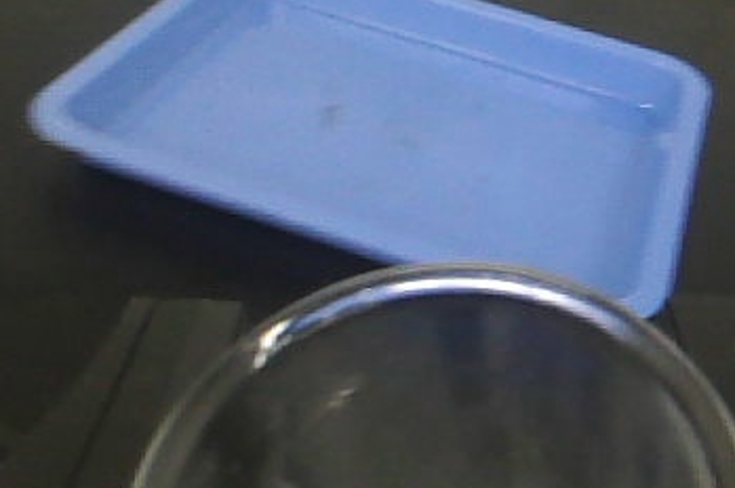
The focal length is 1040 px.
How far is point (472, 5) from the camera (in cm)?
69.2
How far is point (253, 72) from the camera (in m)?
0.641
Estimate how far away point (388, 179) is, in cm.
57.6
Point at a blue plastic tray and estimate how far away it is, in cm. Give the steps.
Location: (401, 120)
Endpoints: (113, 39), (688, 204)
Size in the image = √((688 − 113)² + (204 − 39)²) = 598 px
True size ≈ 33.3 cm
Depth = focal length × true size / size in the image = 1040 × 33.3 / 598 = 57.9 cm
